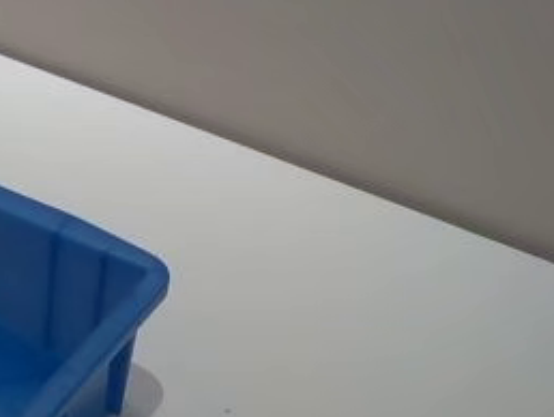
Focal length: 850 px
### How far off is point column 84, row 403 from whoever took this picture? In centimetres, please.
32.0 centimetres

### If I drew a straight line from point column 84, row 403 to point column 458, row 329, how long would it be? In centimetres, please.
22.5 centimetres

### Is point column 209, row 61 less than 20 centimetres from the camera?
No

